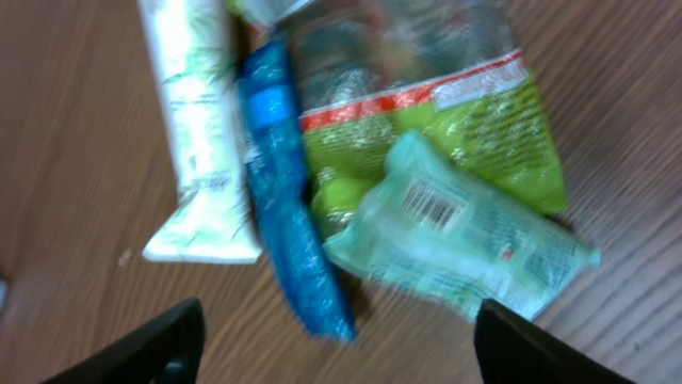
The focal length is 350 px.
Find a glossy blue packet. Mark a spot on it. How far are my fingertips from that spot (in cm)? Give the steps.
Where the fingertips would meet: at (337, 317), depth ≈ 9.5 cm
Glossy blue packet: at (275, 155), depth ≈ 19.5 cm
Ahead = object depth - fingertip depth = 19.5 - 9.5 = 10.0 cm
Right of the fingertips ≈ -3.5 cm
Down from the fingertips ≈ -5.5 cm
Total distance = √(ahead² + right² + down²) = √(10.0² + (-3.5)² + (-5.5)²) = 11.9 cm
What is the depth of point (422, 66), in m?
0.18
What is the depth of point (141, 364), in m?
0.07
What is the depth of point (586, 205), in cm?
19.0
